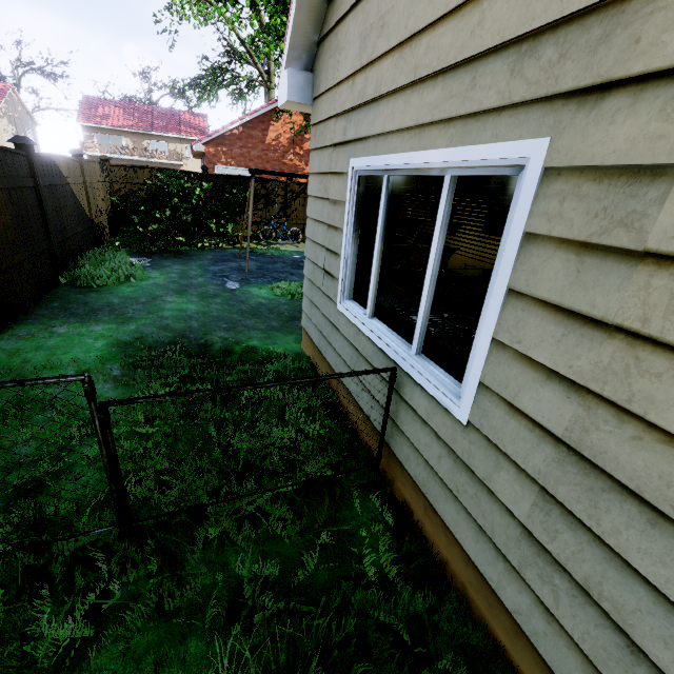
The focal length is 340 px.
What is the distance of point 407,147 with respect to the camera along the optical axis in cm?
221

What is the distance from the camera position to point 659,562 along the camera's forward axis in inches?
43.0

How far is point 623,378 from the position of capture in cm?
115

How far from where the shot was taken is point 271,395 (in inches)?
142

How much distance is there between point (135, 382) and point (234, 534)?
232 centimetres

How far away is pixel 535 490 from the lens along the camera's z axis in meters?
1.51

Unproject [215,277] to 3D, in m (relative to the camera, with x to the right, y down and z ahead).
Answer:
(-2.87, -1.40, 7.94)

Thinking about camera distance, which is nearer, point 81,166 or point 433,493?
point 433,493

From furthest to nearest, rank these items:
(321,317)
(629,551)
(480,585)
1. (321,317)
2. (480,585)
3. (629,551)

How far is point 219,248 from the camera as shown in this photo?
11188mm

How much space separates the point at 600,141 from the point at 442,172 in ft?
2.91

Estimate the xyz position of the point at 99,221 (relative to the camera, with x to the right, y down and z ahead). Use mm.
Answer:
(-6722, -3264, 9539)

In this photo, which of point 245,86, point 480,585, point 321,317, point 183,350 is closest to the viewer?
point 480,585

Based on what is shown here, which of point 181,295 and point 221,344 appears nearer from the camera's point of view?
point 221,344

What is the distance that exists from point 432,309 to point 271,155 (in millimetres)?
20484

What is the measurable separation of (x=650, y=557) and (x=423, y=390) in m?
1.27

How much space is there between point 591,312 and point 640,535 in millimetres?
773

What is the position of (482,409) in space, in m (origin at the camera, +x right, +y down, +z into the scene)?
(0.76, 0.38, 1.76)

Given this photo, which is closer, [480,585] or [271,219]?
[480,585]

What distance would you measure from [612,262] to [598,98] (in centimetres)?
57

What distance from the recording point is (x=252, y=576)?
2076mm

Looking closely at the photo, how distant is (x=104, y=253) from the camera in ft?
28.5

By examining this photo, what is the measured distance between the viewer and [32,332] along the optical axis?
14.9 ft
